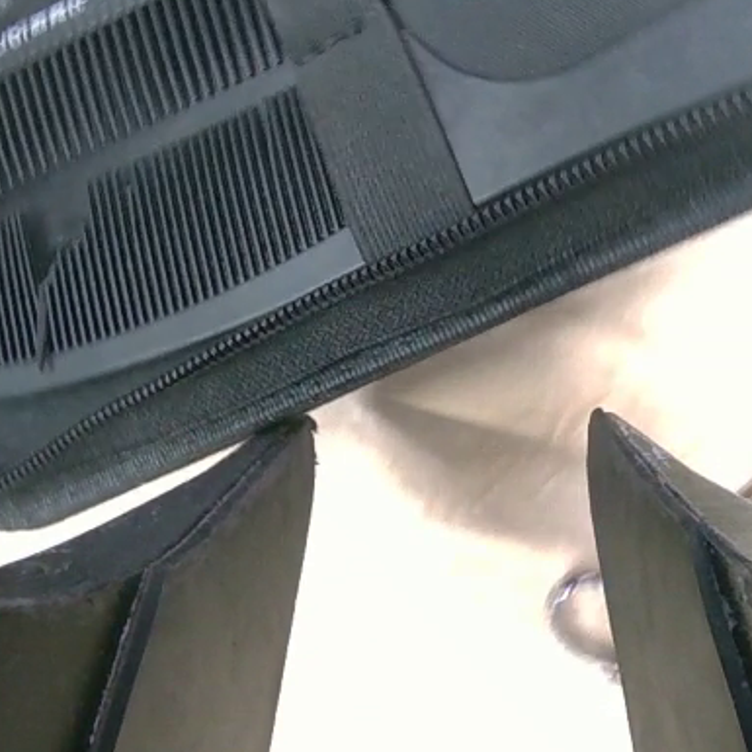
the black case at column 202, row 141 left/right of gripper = left
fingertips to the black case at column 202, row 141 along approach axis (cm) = 3.4
